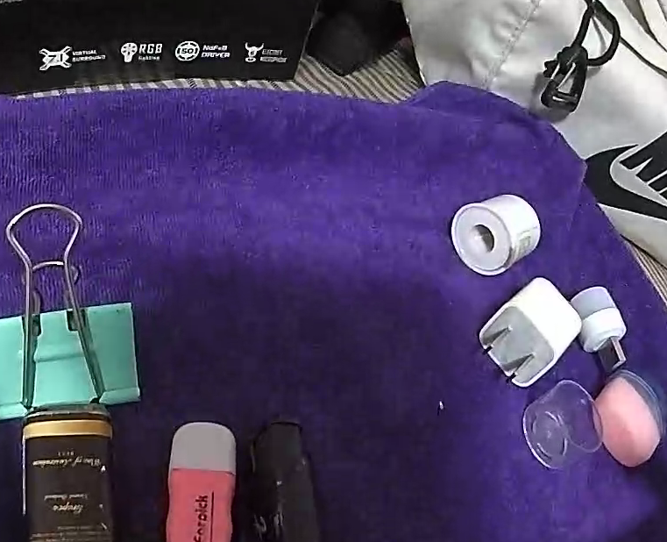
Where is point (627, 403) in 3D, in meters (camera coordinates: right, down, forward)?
(0.119, 0.042, 0.186)

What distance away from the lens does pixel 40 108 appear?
0.510ft

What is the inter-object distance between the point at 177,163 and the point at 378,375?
100mm

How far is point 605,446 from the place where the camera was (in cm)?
19.2

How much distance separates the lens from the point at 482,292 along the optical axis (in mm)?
218

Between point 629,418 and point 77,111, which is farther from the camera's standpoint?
point 629,418

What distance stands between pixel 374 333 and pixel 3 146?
0.452 ft

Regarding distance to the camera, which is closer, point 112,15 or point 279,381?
point 279,381

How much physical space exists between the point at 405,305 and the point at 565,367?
79 millimetres

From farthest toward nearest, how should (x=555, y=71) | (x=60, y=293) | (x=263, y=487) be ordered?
(x=555, y=71), (x=60, y=293), (x=263, y=487)

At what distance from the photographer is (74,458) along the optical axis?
0.353ft

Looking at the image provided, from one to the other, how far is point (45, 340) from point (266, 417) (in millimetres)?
63

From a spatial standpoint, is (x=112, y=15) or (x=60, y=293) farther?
(x=112, y=15)

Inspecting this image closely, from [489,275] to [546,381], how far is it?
0.049 m

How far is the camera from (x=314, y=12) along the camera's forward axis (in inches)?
10.33

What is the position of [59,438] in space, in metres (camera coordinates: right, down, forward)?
(-0.064, 0.038, 0.109)

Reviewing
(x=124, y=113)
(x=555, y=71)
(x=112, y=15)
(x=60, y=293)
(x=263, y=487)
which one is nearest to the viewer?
(x=263, y=487)

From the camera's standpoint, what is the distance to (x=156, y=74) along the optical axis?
24.7cm

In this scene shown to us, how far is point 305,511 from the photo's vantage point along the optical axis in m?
0.111

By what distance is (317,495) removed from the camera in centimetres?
13.4

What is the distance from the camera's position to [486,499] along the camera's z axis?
15.5cm

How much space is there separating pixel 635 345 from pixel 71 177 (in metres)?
0.246

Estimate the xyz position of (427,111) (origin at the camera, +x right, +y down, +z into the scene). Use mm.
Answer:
(45, -73, 237)
